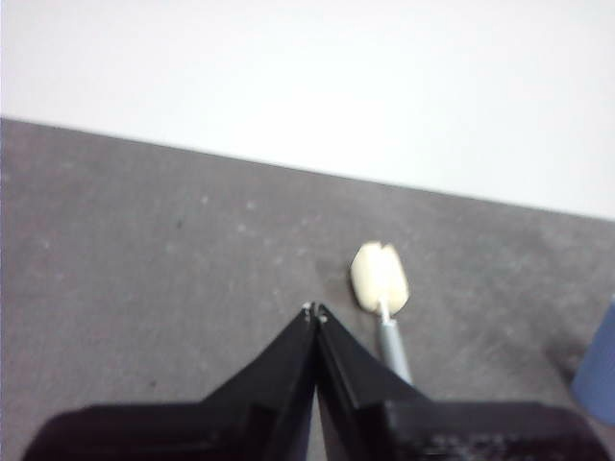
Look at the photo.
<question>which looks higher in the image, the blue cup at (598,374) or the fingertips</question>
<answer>the fingertips</answer>
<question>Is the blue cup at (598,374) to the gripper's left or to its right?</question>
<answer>right</answer>
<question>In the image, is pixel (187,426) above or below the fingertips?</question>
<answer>below</answer>
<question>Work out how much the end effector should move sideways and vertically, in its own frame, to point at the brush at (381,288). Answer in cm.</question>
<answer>right 7.0, then down 14.3</answer>
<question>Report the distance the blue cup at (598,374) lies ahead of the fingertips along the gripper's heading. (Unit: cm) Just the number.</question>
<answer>22.0</answer>
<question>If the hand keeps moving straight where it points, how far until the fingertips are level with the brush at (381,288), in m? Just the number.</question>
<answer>0.289</answer>
